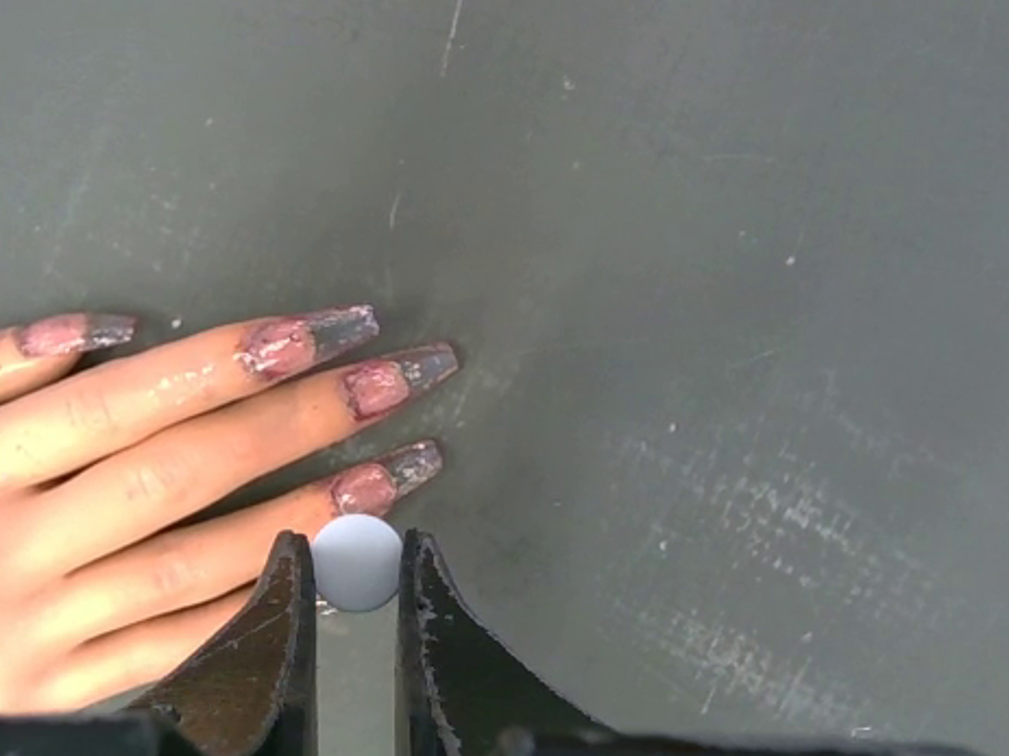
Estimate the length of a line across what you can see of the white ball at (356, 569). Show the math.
Actual size ≈ 1.5 cm
Endpoints: (356, 515), (356, 611)
Apparent size = 611 − 515 = 96 px
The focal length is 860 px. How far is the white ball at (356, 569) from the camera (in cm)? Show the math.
Distance from the camera = focal length × actual size / apparent size = 860 × 1.5 / 96 = 13.4 cm
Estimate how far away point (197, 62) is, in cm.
18.5
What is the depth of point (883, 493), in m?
0.163
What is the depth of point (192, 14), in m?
0.184
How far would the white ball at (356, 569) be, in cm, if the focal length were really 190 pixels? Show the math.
Distance from the camera = focal length × actual size / apparent size = 190 × 1.5 / 96 = 3.0 cm
